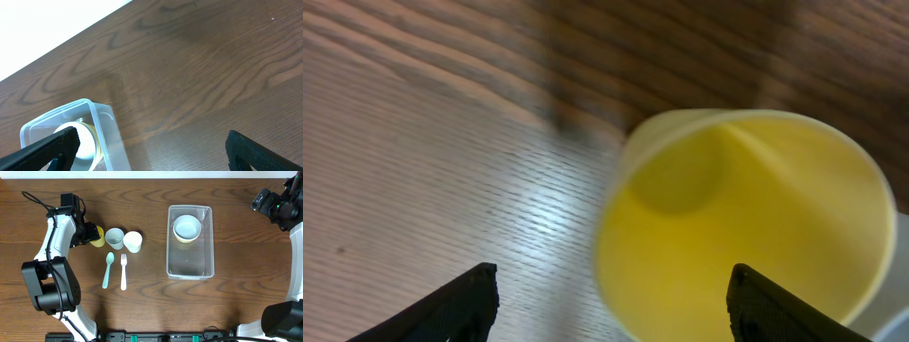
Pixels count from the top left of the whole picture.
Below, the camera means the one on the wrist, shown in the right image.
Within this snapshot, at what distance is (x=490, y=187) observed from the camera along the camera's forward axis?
0.161 m

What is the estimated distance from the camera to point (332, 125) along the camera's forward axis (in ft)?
0.492

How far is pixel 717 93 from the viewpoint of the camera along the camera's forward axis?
0.148 metres

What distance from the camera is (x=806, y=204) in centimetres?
10.1

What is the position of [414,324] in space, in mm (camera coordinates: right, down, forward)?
(-38, 30, 59)

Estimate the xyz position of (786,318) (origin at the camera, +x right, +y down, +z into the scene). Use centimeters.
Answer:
(3.8, 3.1, 6.5)

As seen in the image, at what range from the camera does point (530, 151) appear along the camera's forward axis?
15.6 centimetres

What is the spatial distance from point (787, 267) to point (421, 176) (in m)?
0.170

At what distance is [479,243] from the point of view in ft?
0.561

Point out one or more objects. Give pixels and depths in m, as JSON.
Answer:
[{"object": "yellow cup", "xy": [748, 219], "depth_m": 0.125}]

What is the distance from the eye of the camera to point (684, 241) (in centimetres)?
13.6

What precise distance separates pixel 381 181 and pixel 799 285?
7.57 inches

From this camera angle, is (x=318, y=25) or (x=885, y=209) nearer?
(x=885, y=209)

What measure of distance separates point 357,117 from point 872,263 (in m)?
0.212

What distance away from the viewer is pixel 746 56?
0.470 ft

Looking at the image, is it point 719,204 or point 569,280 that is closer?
point 719,204

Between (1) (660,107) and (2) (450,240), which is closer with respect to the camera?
(1) (660,107)

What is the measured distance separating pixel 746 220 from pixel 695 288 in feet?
0.119
